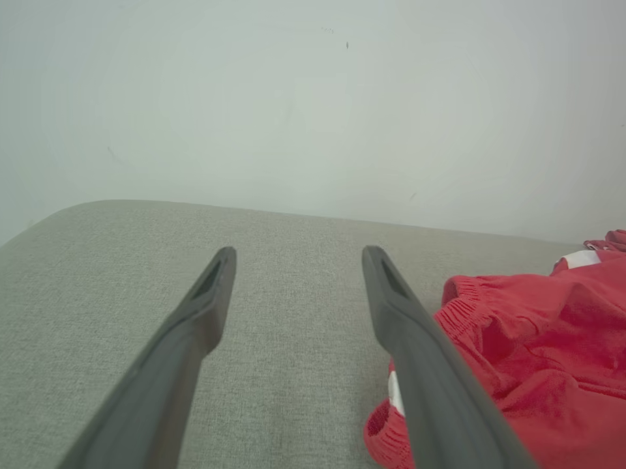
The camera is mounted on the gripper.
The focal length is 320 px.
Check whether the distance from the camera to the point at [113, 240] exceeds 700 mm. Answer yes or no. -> no
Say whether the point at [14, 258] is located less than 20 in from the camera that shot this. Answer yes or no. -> yes
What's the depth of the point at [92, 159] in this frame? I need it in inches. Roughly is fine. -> 23 in
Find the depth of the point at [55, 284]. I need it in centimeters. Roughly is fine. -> 28 cm
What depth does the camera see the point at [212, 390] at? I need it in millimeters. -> 208 mm
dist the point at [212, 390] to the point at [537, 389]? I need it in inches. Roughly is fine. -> 8 in
